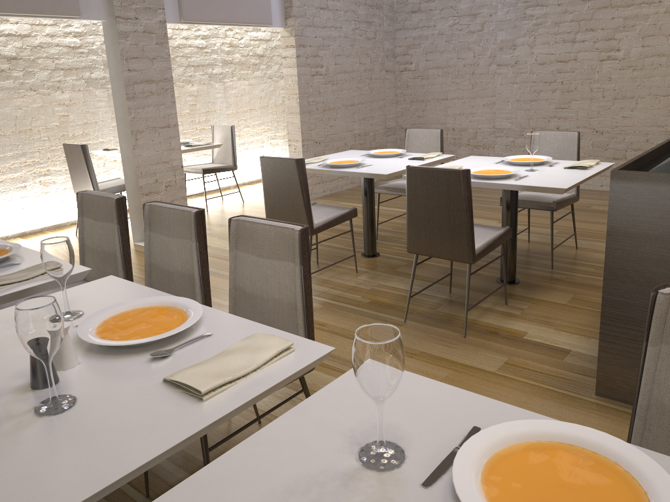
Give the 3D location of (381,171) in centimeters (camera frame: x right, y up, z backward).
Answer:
(31, 37, -387)

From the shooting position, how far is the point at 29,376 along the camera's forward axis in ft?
4.37

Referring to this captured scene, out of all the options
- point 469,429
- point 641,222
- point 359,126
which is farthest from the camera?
point 359,126

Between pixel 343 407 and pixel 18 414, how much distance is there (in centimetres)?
66

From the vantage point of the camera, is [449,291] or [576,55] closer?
[449,291]

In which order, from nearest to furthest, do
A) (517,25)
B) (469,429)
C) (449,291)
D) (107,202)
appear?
(469,429)
(107,202)
(449,291)
(517,25)

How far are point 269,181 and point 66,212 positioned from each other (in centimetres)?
330

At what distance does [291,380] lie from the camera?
4.30ft

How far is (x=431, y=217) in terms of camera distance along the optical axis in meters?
3.11

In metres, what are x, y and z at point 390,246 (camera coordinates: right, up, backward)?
(0.46, -0.17, -4.81)

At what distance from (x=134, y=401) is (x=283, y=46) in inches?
226

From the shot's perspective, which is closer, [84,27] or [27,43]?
[27,43]

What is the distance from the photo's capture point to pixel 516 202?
12.2 feet

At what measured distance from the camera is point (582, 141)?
6.52m

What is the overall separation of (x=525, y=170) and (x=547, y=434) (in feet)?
9.31

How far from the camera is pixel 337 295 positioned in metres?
3.81

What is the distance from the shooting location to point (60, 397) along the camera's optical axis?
48.2 inches

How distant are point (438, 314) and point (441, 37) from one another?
491 cm

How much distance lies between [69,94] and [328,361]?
4.56 metres

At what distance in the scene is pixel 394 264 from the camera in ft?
14.3

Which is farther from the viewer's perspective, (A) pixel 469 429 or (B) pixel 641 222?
(B) pixel 641 222

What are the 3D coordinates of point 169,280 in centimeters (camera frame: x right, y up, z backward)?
(-70, -22, -243)

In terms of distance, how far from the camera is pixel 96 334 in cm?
149
